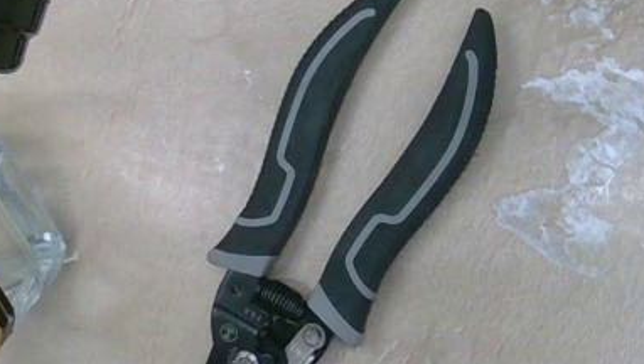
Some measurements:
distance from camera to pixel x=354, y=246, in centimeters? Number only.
22.6
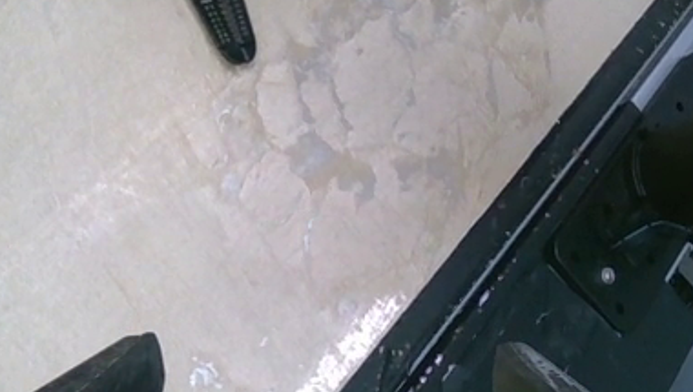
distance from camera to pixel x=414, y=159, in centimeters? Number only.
41.5
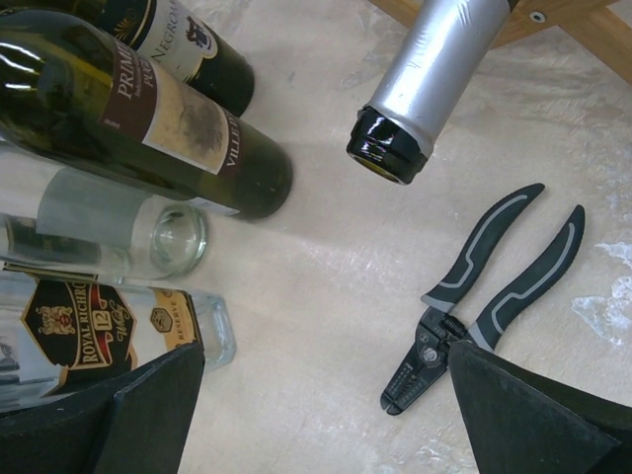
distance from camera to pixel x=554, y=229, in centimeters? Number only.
25.9
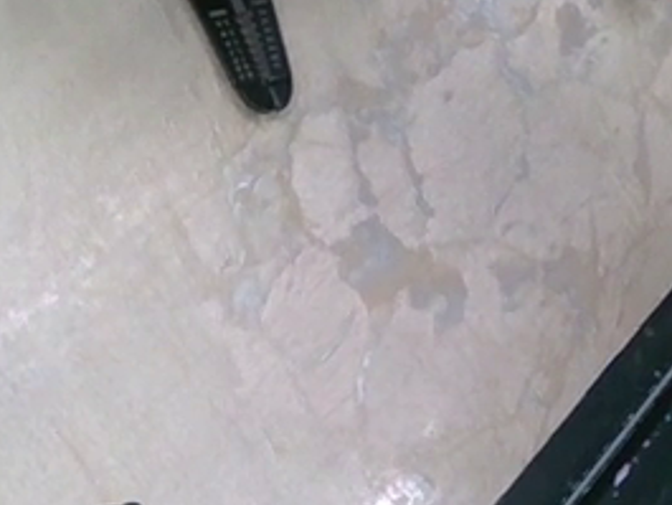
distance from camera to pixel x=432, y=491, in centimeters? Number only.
34.4
